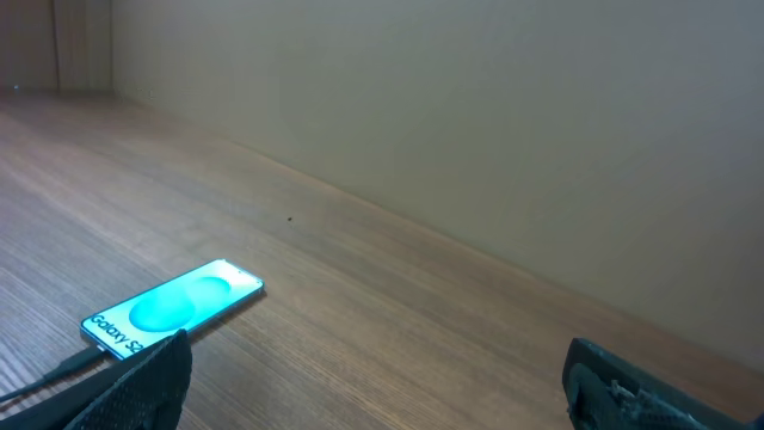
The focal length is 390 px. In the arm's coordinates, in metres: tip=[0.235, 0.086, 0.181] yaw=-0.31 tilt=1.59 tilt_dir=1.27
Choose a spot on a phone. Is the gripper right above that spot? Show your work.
Phone: at (195, 298)
Where the gripper would land: below the image
Offset right in the image: about -0.128 m
Offset up in the image: about 0.224 m
Image right, in the arm's axes = (cos(yaw), sin(yaw)) = (cos(-0.31), sin(-0.31)) = (0.952, -0.305)
Image up, in the arm's axes = (-sin(yaw), cos(yaw)) = (0.305, 0.952)
Move = offset right * image right + offset up * image up = -0.128 * (0.952, -0.305) + 0.224 * (0.305, 0.952) = (-0.054, 0.252) m
Goal = tip + move = (0.235, 0.086) + (-0.054, 0.252) = (0.181, 0.338) m
Length of the move = sqrt((-0.054)^2 + 0.252^2) = 0.258 m
Lined up (within 0.02 m)? 0.258 >= 0.02, so no
